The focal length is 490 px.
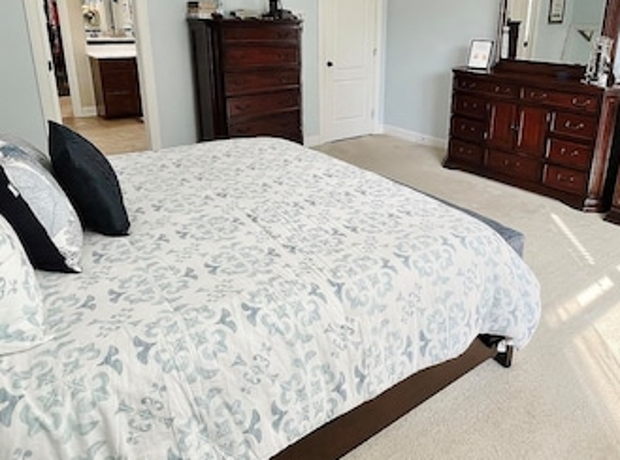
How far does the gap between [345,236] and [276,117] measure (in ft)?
9.67

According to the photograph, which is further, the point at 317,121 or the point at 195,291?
the point at 317,121

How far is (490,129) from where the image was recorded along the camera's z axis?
4045mm

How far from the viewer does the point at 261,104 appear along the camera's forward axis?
14.1 feet

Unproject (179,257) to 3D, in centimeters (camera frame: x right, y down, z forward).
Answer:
(-40, 7, 163)

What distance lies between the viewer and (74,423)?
116 centimetres

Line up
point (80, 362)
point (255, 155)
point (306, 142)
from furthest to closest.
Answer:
point (306, 142) → point (255, 155) → point (80, 362)

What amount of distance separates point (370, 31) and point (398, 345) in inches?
180

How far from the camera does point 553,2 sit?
3.68 m

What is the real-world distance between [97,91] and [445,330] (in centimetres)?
629

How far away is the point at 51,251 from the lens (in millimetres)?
1500

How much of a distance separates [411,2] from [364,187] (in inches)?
148

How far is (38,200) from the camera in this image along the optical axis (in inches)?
61.0

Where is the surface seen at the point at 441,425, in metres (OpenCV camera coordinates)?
(0.50, 0.71, 1.87)

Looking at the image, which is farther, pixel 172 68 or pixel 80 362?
pixel 172 68

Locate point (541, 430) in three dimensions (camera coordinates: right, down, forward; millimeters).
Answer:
(864, 724, 1819)

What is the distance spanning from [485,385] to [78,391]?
1524 millimetres

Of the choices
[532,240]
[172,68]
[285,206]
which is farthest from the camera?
[172,68]

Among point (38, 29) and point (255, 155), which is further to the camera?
point (38, 29)

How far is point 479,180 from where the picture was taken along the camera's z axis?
4.22 m

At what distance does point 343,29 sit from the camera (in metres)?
5.09

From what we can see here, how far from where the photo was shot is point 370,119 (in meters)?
5.76

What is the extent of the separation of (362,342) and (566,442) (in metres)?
0.91
